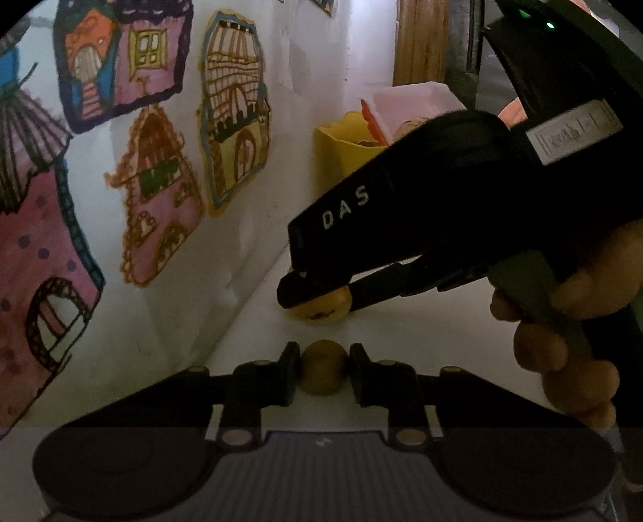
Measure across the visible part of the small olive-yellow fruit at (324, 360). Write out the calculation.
Actual size ≈ 3.0 cm
Edges: (321, 396), (326, 339)
Apparent size = sqrt((326 - 321)^2 + (396 - 339)^2) = 57 px
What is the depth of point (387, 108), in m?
0.241
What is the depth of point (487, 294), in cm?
22.9
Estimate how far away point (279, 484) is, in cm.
4.5
